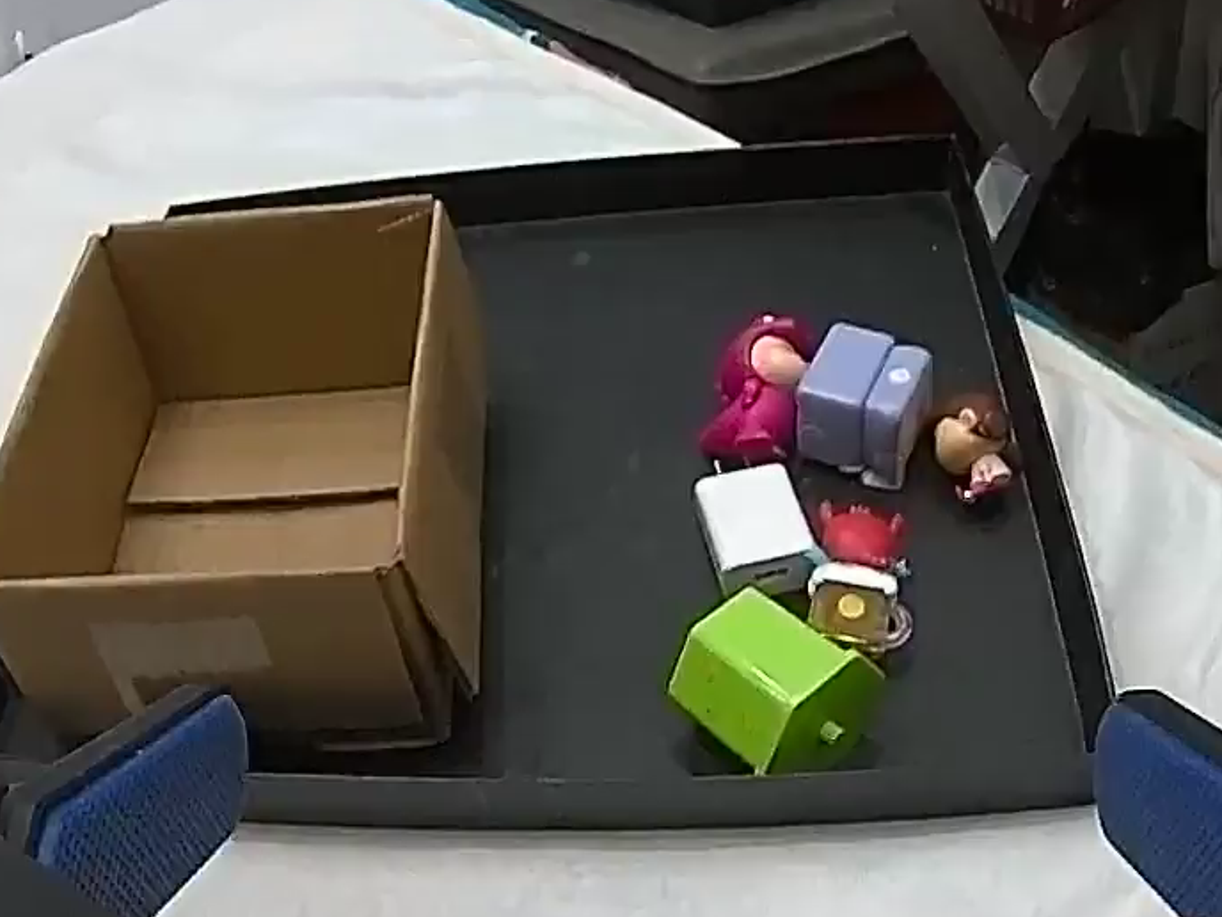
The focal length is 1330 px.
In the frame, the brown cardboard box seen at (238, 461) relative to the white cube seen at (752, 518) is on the left.
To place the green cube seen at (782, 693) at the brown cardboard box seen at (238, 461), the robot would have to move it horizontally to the left in the image.
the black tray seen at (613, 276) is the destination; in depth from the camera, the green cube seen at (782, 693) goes farther
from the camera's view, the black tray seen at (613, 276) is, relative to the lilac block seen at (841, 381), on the left.
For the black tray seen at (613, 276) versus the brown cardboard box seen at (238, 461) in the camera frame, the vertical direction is up.
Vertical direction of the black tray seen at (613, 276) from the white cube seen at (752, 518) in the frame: up
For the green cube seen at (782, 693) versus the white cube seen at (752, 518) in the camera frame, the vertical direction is down.
